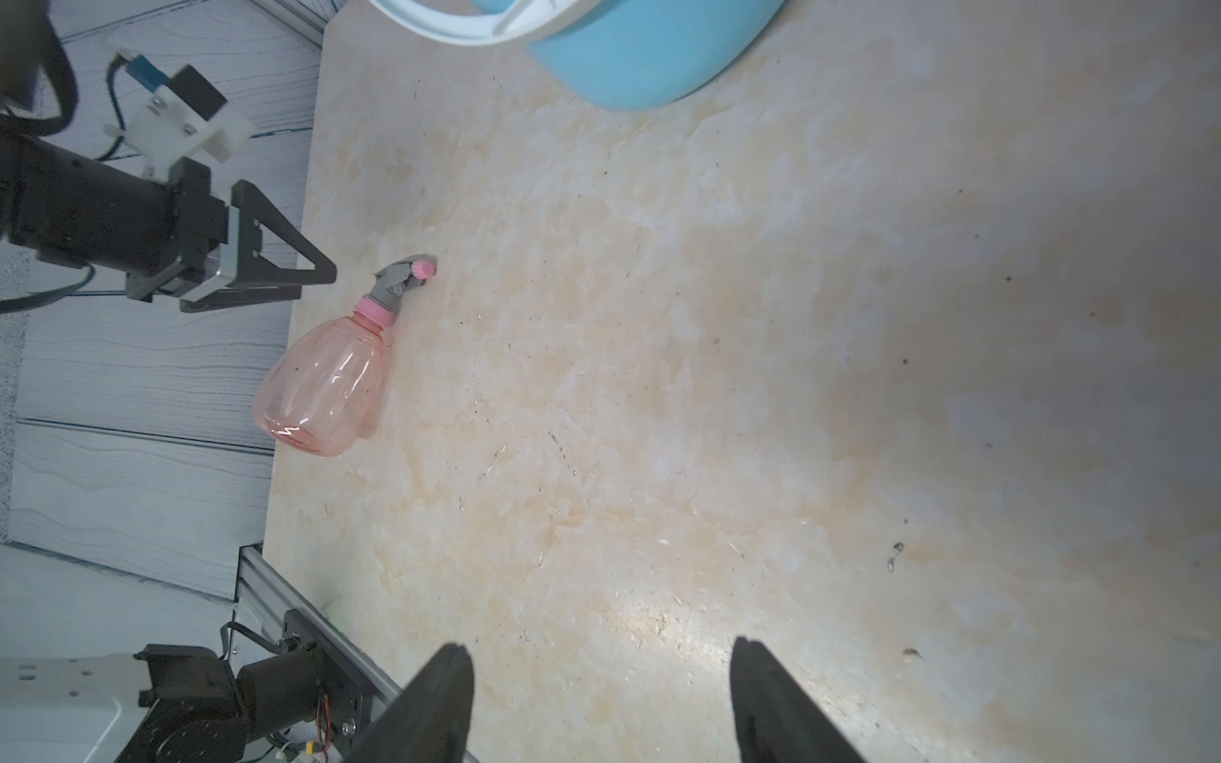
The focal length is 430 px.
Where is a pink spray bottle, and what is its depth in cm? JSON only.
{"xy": [320, 393], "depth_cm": 36.9}
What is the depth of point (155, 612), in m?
0.56
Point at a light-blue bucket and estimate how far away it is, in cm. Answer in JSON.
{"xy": [638, 51], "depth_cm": 19.0}
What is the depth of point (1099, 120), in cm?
14.2
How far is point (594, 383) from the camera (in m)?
0.26
